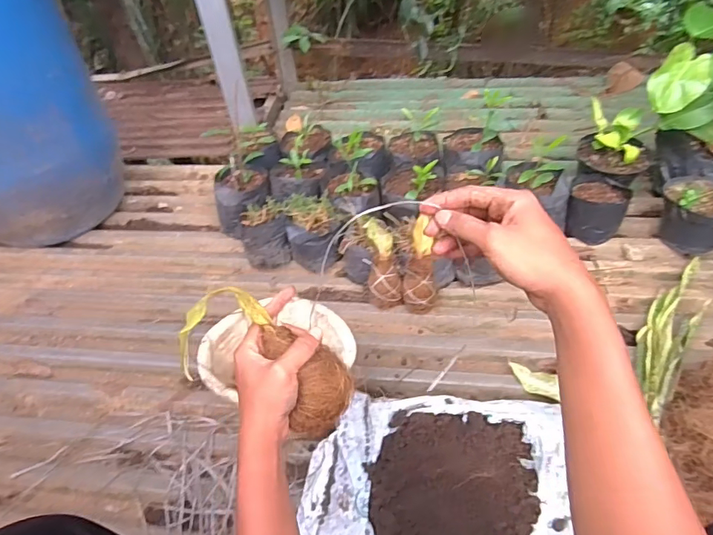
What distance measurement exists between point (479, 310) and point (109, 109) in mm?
1656

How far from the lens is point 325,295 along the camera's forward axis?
1100mm

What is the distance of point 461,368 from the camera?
2.997 feet

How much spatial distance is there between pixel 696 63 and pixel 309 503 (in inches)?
46.33

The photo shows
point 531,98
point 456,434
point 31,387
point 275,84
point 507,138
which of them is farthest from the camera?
point 275,84

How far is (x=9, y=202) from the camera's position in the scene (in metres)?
1.133

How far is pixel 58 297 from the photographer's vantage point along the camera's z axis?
1.138 metres

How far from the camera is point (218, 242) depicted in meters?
1.241

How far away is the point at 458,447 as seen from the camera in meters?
0.752

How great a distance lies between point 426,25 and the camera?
1.166 metres

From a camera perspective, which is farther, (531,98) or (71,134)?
(531,98)

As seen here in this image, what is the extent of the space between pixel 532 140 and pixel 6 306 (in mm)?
1472

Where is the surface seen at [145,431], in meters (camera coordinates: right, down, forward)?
(-0.389, 0.303, 0.868)

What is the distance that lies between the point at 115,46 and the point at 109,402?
6.209 ft

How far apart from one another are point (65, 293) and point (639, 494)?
122.7cm

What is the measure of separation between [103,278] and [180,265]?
19.0 cm

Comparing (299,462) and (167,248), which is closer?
(299,462)

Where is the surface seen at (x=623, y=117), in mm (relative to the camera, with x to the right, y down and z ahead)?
(628, -352, 1101)

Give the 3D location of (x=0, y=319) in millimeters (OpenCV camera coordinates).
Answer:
(-822, 121, 1089)

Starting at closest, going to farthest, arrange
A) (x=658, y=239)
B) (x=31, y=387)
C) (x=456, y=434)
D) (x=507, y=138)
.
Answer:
(x=456, y=434), (x=31, y=387), (x=658, y=239), (x=507, y=138)

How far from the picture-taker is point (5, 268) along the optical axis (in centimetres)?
121.1

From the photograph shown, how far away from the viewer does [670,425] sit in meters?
0.741

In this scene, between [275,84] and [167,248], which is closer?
[167,248]
